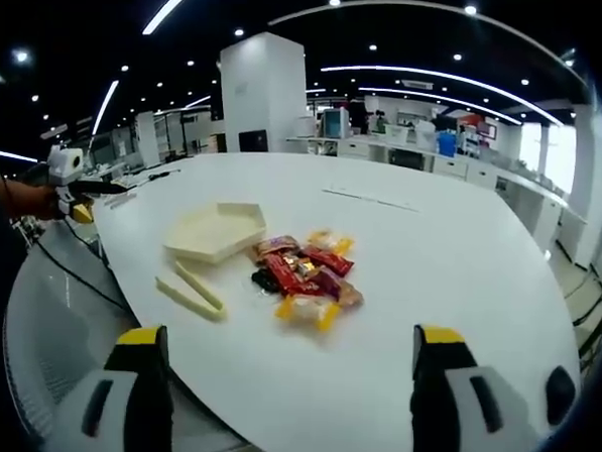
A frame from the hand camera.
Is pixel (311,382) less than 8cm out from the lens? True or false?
False.

